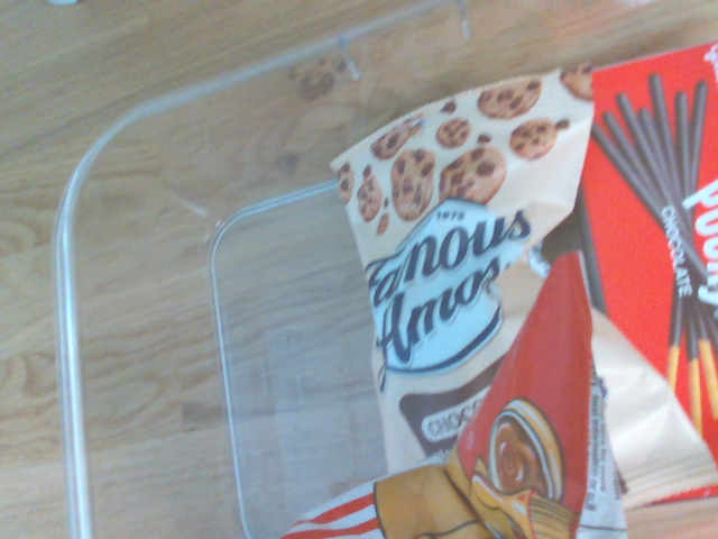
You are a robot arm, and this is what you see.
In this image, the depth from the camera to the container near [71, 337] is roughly 23.7 cm.
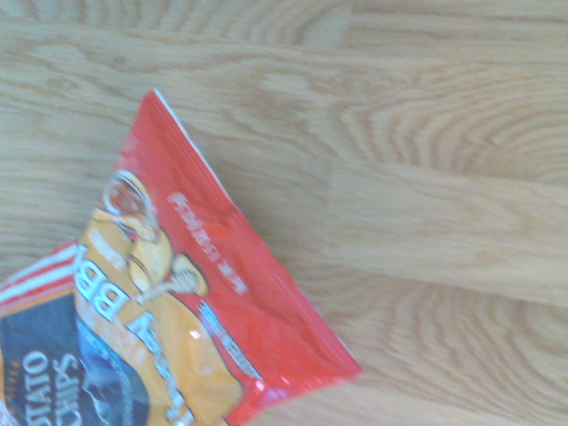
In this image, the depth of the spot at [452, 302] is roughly 24.2 cm.
